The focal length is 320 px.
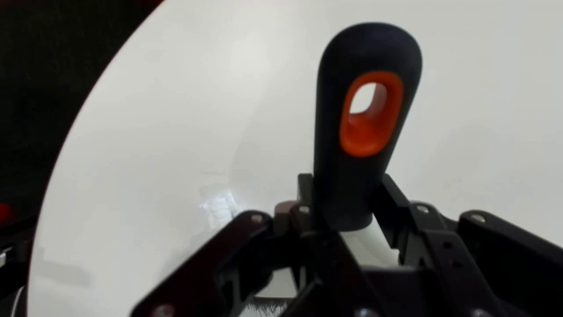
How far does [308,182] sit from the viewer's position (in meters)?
0.15

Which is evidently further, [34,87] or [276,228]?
[34,87]

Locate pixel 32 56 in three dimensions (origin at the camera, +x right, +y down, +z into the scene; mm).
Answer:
(-994, -411, 1279)

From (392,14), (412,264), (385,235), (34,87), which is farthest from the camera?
(34,87)

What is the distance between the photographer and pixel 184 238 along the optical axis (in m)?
0.32

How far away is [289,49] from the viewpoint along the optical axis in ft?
0.99

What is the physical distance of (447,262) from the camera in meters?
0.09

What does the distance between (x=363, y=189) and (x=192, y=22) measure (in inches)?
9.46

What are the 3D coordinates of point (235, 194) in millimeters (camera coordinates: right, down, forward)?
(-48, 34, 319)

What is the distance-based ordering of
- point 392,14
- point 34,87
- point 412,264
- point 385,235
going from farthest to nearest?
point 34,87, point 392,14, point 385,235, point 412,264

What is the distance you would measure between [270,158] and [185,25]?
147 mm

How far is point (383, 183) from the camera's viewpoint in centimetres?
15.2

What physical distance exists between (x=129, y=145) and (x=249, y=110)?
120mm

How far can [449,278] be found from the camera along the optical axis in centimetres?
8.2

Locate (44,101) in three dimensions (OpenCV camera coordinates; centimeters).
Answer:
(-95.7, -23.4, 129.2)

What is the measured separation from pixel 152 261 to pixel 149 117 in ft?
0.47

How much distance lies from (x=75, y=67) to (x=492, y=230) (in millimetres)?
1531

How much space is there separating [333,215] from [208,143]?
7.35 inches

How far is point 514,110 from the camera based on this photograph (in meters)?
0.32

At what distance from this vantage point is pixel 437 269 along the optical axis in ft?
0.28

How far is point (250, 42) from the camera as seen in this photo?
302mm

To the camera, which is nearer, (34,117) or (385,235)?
(385,235)

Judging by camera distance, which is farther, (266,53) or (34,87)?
(34,87)
